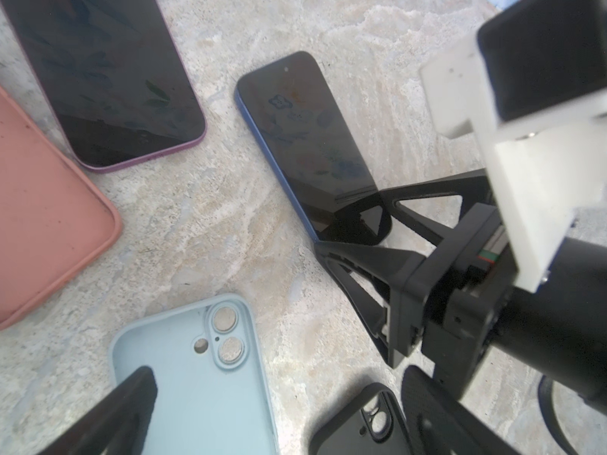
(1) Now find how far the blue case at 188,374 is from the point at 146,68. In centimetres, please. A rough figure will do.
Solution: A string stretched from the point at 146,68 to the blue case at 188,374 would measure 16 centimetres.
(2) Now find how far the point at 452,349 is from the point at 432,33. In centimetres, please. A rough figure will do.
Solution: A string stretched from the point at 432,33 to the point at 452,349 would measure 30 centimetres.
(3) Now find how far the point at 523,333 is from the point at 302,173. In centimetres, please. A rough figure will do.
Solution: A string stretched from the point at 302,173 to the point at 523,333 would measure 14 centimetres.
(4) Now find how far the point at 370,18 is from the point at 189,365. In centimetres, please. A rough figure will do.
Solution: A string stretched from the point at 189,365 to the point at 370,18 would measure 30 centimetres.
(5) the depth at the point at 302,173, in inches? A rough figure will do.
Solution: Looking through the camera, the point at 302,173 is about 7 inches away.
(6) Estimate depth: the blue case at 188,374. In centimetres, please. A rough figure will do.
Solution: In this image, the depth of the blue case at 188,374 is roughly 14 centimetres.
